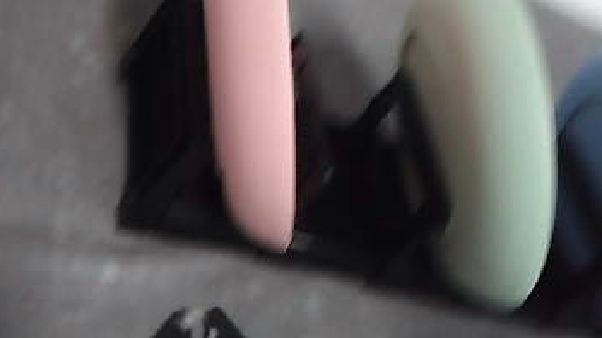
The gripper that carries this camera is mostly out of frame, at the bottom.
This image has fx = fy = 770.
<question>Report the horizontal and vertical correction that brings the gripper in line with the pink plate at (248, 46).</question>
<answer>0.018 meters right, 0.005 meters up</answer>
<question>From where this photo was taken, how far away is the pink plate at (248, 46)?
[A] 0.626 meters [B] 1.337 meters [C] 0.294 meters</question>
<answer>[C] 0.294 meters</answer>
